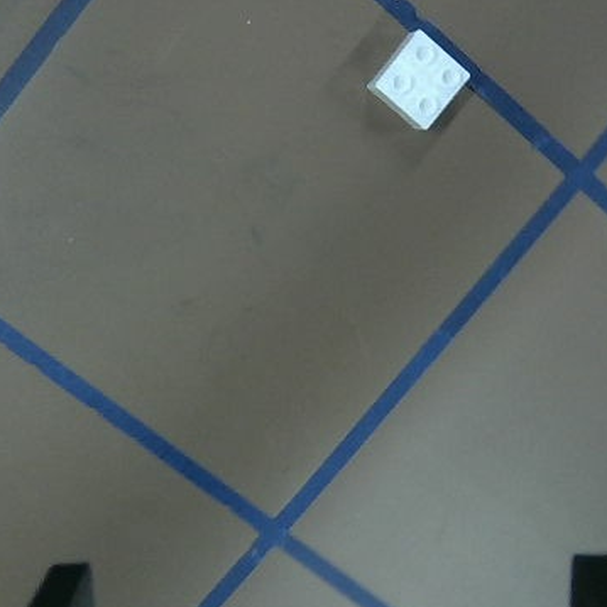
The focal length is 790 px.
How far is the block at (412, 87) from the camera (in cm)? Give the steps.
True size ≈ 3.4 cm
Opposite edges: (394, 110), (443, 51)
Size in pixels = √((443 - 394)² + (110 - 51)²) = 77 px
Depth = focal length · true size / size in pixels = 790 · 3.4 / 77 = 34.9 cm
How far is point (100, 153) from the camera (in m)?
0.37
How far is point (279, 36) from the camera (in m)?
0.37
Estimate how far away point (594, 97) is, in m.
0.39
